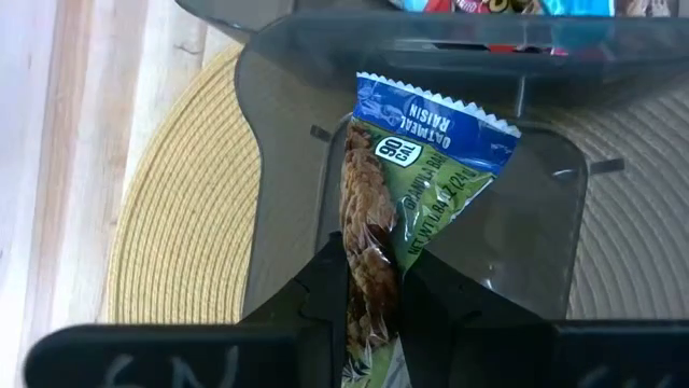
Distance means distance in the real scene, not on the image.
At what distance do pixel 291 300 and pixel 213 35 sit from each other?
0.194 m

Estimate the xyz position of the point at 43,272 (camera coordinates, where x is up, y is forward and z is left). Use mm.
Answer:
(-56, 238, 204)

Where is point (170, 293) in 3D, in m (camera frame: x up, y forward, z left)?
(-0.061, 0.209, 0.103)

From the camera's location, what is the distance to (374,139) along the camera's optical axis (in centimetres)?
8.9

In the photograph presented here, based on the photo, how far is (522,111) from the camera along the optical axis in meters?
0.153

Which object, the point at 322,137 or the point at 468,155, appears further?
the point at 322,137

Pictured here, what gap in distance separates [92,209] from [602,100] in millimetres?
287

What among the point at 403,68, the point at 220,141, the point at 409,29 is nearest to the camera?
the point at 409,29

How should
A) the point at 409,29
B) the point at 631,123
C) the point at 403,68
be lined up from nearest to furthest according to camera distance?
the point at 409,29, the point at 403,68, the point at 631,123

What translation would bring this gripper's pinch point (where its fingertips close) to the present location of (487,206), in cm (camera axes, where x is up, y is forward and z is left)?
(1.1, 5.3, -5.7)

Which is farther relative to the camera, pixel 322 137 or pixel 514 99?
pixel 322 137

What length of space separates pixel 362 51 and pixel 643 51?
0.267 ft

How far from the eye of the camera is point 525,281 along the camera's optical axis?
0.158 metres

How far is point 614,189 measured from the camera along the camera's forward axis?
15.1 centimetres

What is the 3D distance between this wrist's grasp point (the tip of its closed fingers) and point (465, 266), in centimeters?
7.4

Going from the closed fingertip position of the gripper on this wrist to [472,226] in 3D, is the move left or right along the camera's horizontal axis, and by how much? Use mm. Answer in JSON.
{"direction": "right", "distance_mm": 50}

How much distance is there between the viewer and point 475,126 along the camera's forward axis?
0.078 m

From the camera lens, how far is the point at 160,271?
211 mm

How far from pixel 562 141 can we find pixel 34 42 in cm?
33.8

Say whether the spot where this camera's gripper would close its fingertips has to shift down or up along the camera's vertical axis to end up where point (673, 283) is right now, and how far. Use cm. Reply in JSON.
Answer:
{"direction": "down", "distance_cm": 2.0}

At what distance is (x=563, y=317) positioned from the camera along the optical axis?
0.153 metres

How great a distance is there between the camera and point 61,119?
9.34 inches

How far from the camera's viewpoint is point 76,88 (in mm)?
234

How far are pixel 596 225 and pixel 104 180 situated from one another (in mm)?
277

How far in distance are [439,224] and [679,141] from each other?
13.9 centimetres

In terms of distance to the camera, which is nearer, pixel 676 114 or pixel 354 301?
pixel 354 301

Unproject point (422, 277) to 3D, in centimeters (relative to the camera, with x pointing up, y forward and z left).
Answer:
(-1.9, 7.6, -1.8)
